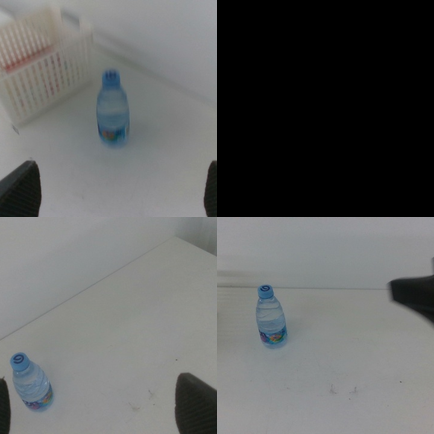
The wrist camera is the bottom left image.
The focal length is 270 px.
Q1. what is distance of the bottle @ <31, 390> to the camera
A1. 52.0 cm

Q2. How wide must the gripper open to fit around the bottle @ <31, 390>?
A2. 6.2 cm

